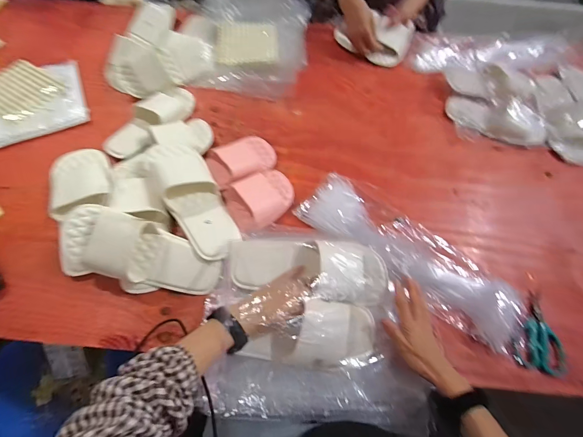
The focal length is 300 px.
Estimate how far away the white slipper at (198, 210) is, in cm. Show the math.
Edges: (157, 145), (224, 257)
Real size across the view ≈ 26.1 cm
Size in pixels = √((224 − 157)² + (257 − 145)²) = 131 px
Distance = focal length × real size ÷ size in pixels = 300 × 26.1 ÷ 131 = 59.8 cm
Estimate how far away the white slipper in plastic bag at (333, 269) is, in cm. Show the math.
Edges: (228, 256), (389, 278)
Real size across the view ≈ 29.5 cm
Size in pixels = √((389 − 228)² + (278 − 256)²) = 162 px
Distance = focal length × real size ÷ size in pixels = 300 × 29.5 ÷ 162 = 54.6 cm
